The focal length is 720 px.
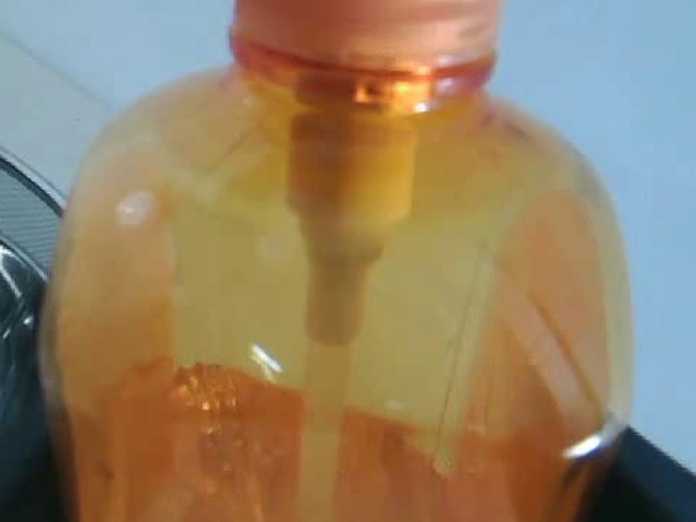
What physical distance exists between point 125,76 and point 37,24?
0.082m

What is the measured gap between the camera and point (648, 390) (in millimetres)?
493

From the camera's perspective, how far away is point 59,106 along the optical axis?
1.655 feet

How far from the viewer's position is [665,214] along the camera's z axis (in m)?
0.447

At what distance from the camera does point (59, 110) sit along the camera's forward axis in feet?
1.642

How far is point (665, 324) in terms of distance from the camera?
473 millimetres

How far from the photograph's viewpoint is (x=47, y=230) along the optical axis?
0.857 feet

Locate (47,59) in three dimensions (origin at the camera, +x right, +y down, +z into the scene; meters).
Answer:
(-0.231, -0.155, 0.545)

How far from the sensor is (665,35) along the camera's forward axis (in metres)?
0.410

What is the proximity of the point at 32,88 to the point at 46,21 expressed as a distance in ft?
0.208

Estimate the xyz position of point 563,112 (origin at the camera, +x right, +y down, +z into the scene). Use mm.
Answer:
(131, -91, 442)

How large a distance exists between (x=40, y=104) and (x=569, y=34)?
35.0 centimetres

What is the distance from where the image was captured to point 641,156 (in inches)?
17.27

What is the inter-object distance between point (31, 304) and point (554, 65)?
328mm

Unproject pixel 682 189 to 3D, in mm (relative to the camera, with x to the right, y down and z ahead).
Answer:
(198, -43, 439)

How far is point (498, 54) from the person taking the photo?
0.432 meters

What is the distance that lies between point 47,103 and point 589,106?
362 mm

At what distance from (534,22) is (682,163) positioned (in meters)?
0.120
